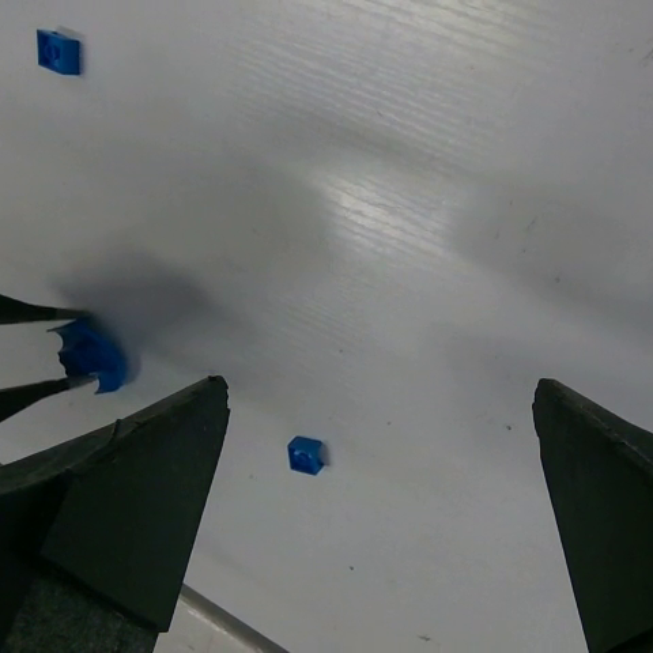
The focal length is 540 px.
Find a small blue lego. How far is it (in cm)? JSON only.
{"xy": [57, 51], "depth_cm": 24.8}
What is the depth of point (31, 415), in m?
0.38
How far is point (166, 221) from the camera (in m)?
0.27
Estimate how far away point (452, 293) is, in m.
0.22
